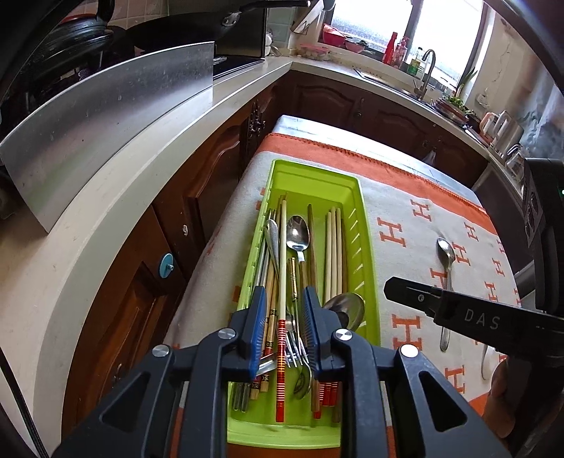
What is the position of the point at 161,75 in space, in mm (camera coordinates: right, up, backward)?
(-141, 194, -172)

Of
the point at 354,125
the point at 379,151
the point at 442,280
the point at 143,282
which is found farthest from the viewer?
the point at 354,125

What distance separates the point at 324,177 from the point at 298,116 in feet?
2.38

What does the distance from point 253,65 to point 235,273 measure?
0.60 meters

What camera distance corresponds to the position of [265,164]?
331mm

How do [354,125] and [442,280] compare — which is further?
[354,125]

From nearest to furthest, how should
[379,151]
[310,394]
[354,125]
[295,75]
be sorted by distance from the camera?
1. [310,394]
2. [379,151]
3. [295,75]
4. [354,125]

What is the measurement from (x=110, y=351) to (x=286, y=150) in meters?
0.40

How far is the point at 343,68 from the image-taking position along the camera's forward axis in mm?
818

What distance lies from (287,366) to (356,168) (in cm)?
34.4

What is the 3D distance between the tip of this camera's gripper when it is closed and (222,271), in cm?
10.3

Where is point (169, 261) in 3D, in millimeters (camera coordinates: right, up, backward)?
(-158, -32, -279)

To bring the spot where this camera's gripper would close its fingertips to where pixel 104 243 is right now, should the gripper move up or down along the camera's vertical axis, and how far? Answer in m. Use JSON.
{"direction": "up", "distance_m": 0.031}

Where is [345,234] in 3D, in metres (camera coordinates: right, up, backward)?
(0.082, 0.006, -0.266)

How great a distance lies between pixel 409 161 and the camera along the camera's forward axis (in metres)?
0.47

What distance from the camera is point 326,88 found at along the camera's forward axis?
0.72m

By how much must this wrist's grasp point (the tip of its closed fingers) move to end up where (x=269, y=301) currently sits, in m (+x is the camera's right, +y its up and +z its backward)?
(-0.011, -0.023, -0.065)

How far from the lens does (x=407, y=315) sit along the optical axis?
215 mm

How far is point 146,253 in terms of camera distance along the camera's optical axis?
220 mm

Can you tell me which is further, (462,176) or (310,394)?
(462,176)

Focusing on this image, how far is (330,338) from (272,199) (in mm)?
224

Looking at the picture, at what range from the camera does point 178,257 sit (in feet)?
1.02

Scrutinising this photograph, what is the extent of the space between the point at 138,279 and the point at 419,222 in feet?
1.41

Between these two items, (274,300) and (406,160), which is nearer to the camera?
(274,300)

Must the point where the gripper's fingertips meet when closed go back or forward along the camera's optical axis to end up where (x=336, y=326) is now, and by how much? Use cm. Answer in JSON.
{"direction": "back", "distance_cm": 4.6}

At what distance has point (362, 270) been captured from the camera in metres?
0.21

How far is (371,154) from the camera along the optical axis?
0.43m
